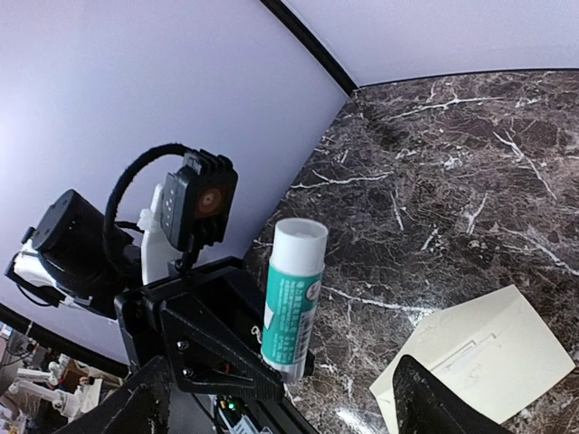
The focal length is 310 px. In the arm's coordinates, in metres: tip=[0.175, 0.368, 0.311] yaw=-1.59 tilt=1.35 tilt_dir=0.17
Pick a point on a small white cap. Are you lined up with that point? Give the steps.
Small white cap: pixel (300, 239)
Spot straight below the gripper: (465, 419)
Gap right in the picture ≈ 0.016 m (measured in the arm's xy plane; from this camera angle, the point appears left of the landing spot)
Gap up in the picture ≈ 0.047 m
Picture right, in the arm's axes = (cos(yaw), sin(yaw)) = (cos(-1.59), sin(-1.59)) = (-0.019, -1.000)
Picture up, in the arm's axes = (-sin(yaw), cos(yaw)) = (1.000, -0.019)
Move = gap right × picture right + gap up × picture up = 0.016 × (-0.019, -1.000) + 0.047 × (1.000, -0.019) = (0.047, -0.017) m
New position = tip + move = (0.175, 0.368) + (0.047, -0.017) = (0.222, 0.351) m
Length of the move = √(0.047² + (-0.017)²) = 0.050 m
Lined up (within 0.02 m)? 0.050 ≥ 0.02, so no
